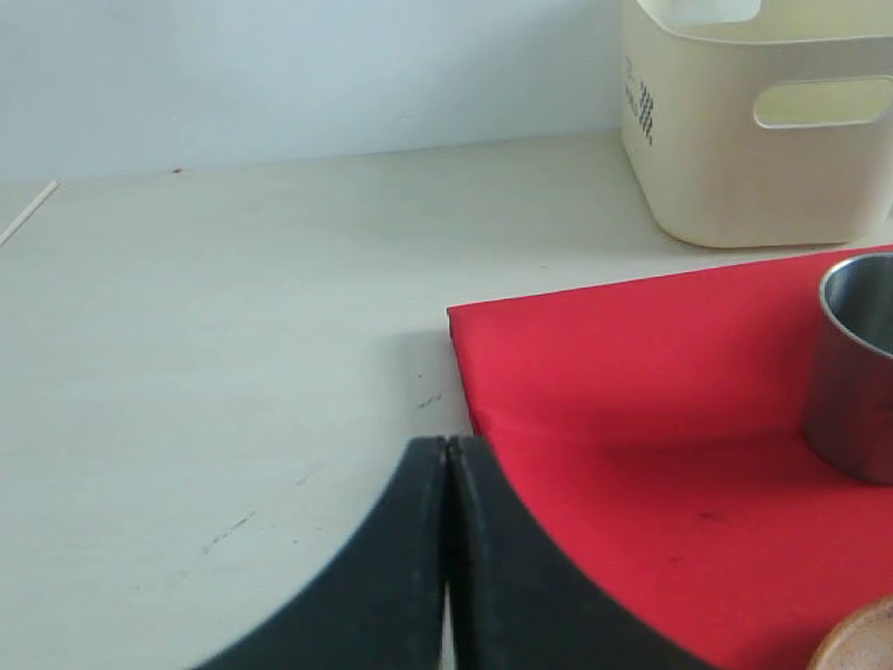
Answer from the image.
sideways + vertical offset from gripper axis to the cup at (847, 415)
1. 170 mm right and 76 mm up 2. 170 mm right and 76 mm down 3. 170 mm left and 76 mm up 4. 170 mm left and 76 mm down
2
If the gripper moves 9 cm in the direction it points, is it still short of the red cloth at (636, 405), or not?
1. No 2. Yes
2
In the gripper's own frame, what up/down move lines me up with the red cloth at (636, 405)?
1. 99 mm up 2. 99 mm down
2
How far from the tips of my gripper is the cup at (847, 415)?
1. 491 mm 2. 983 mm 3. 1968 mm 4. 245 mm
4
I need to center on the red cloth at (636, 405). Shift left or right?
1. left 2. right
2
